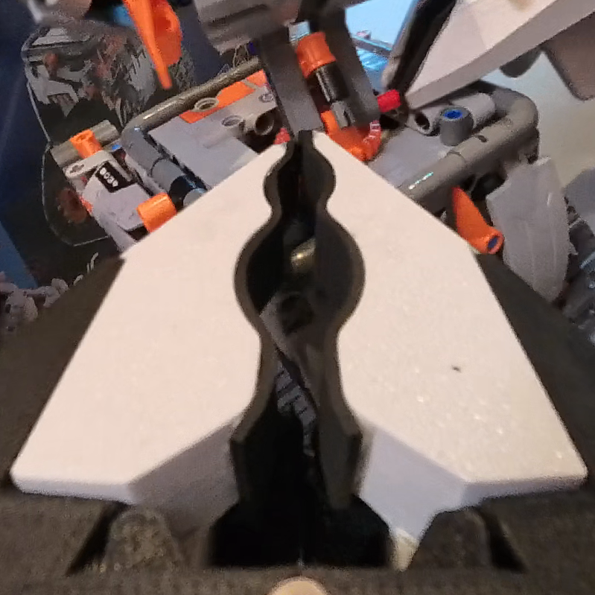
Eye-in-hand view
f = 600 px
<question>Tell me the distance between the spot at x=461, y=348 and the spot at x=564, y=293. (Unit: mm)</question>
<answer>I get 136 mm.</answer>
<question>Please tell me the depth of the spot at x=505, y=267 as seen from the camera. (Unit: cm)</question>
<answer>The depth is 9.2 cm.</answer>
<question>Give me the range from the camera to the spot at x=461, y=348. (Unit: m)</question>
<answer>Approximately 0.081 m.</answer>
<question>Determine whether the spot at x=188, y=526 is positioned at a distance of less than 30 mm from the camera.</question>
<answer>No</answer>
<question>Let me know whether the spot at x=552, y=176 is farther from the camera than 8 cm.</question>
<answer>Yes</answer>
